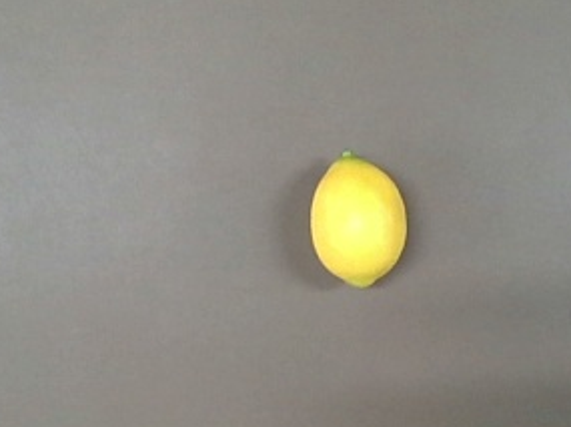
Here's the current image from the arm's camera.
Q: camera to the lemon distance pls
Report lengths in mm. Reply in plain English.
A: About 521 mm.
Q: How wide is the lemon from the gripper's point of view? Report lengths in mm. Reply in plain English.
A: Approximately 70 mm.
